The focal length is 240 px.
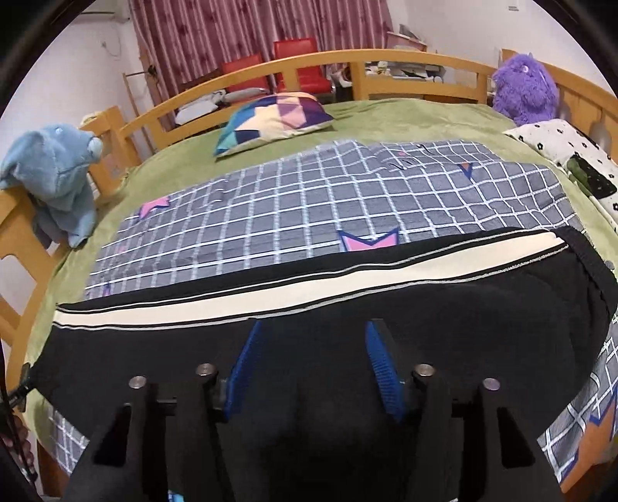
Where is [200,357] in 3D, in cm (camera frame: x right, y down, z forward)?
(-11.1, 9.3, 20.5)

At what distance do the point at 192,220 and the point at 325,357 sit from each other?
0.335 m

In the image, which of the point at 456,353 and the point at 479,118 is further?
the point at 479,118

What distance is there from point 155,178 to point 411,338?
0.896m

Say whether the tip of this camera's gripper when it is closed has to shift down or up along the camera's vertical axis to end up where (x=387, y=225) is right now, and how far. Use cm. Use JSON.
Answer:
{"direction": "up", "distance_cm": 8.8}

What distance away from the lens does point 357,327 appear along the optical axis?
201mm

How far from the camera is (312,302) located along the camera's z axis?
0.232 meters

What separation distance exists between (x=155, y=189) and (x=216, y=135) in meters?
0.340

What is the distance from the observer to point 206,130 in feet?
2.831

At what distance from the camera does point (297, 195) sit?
1.208ft

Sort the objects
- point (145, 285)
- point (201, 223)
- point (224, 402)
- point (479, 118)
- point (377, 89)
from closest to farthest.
point (224, 402), point (145, 285), point (201, 223), point (479, 118), point (377, 89)

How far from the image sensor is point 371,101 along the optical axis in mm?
764

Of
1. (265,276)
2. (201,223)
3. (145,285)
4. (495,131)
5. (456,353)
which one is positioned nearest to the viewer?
(456,353)

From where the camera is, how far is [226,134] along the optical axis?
611mm

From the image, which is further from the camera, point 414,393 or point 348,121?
point 348,121

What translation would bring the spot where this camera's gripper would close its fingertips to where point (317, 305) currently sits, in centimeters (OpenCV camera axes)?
(0.3, 0.4, 9.8)

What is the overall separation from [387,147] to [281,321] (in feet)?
1.430

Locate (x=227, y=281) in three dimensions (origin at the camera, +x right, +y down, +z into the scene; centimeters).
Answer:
(-10.2, 2.1, 27.0)

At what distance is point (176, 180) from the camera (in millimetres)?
601

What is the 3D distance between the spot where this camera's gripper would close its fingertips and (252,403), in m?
0.100

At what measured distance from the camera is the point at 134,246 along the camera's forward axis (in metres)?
0.382

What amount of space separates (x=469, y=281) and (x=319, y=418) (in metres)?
0.188

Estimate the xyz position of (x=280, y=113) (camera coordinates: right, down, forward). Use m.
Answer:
(-0.095, -0.441, 0.599)

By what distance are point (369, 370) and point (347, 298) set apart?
0.072 metres

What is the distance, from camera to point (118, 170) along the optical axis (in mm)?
822

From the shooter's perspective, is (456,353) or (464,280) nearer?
(456,353)

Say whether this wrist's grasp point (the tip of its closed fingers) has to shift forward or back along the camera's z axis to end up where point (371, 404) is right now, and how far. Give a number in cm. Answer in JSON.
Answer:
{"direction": "forward", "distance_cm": 2.7}
